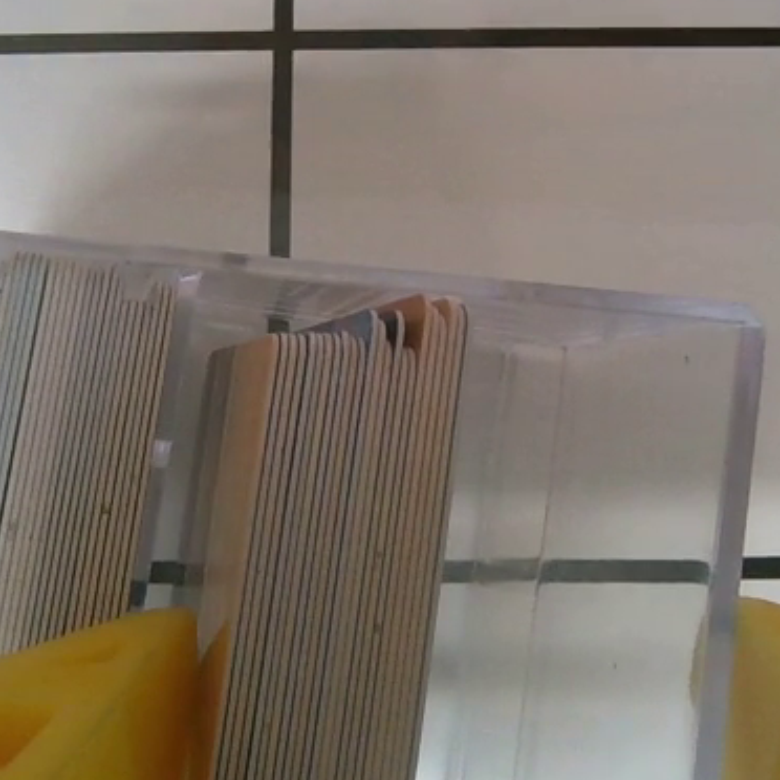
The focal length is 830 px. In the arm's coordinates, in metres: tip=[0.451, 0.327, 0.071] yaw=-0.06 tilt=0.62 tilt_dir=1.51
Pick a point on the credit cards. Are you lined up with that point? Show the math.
Credit cards: pixel (338, 546)
Going straight down, the gripper lands at: (449, 650)
Error right in the image ≈ -0.011 m
Error up in the image ≈ 0.012 m
Image right, in the arm's axes = (cos(yaw), sin(yaw)) = (cos(-0.06), sin(-0.06)) = (0.998, -0.060)
Image up, in the arm's axes = (-sin(yaw), cos(yaw)) = (0.060, 0.998)
Move = error right · image right + error up · image up = -0.011 · (0.998, -0.060) + 0.012 · (0.060, 0.998) = (-0.010, 0.013) m
Target = tip + move = (0.451, 0.327) + (-0.010, 0.013) = (0.441, 0.340) m
Length of the move = √((-0.010)² + 0.013²) = 0.016 m
Lined up (within 0.02 m)? 0.016 < 0.02, so yes
